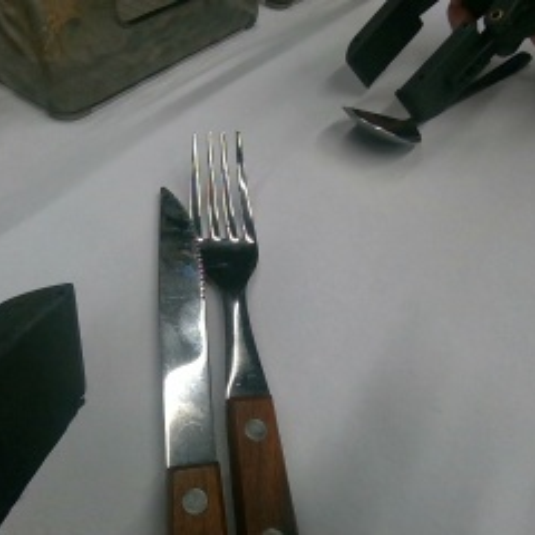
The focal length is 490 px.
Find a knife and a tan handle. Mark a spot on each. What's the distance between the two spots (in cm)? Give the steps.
Knife: at (195, 482), depth ≈ 11.8 cm
Tan handle: at (264, 509), depth ≈ 11.7 cm
Offset in the image plane ≈ 1.8 cm
Depth offset = 11.8 - 11.7 = 0.1 cm
Total distance = √(offset in the image plane² + depth offset²) = √(1.8² + 0.1²) = 1.8 cm
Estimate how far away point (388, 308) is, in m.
0.17
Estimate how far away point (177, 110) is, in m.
0.23
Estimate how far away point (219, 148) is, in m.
0.22
